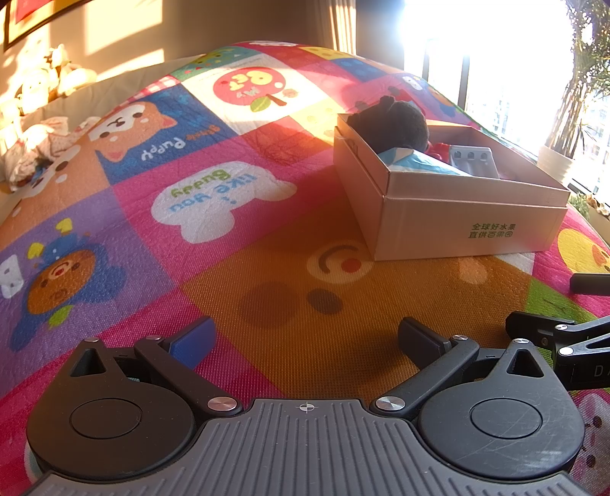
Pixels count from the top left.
<question>I need to know which of pixel <227, 24> and pixel <345, 336> is farther from the camera.</question>
<answer>Pixel <227, 24>.</answer>
<question>What's the camera's distance to pixel <88, 310>? Answer in centimetres.</question>
<answer>Approx. 16.1 centimetres.</answer>
<question>Estimate how far pixel <418, 67> lies from pixel <92, 350> in the physical scene. Answer in centimetres.</question>
<answer>Approx. 387.3 centimetres.</answer>
<question>How far off is pixel <527, 324> from whoever took this picture? Answer in centimetres.</question>
<answer>Approx. 12.8 centimetres.</answer>
<question>Please determine how far apart pixel <345, 336> and pixel <527, 324> are. Answer in centimetres.</question>
<answer>Approx. 11.4 centimetres.</answer>
<question>If I'm looking through this camera, how far away is pixel <214, 231>? Answer in centimetres.</question>
<answer>Approx. 24.0 centimetres.</answer>
<question>Find the distance between pixel <214, 231> and pixel <227, 24>. Answer in centimetres.</question>
<answer>Approx. 134.0 centimetres.</answer>
